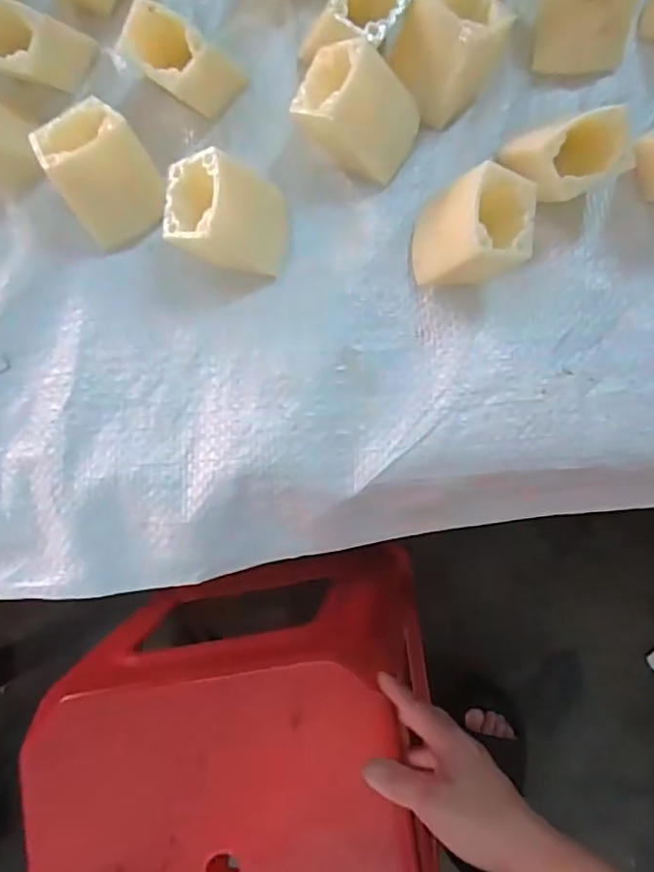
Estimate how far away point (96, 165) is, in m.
0.23
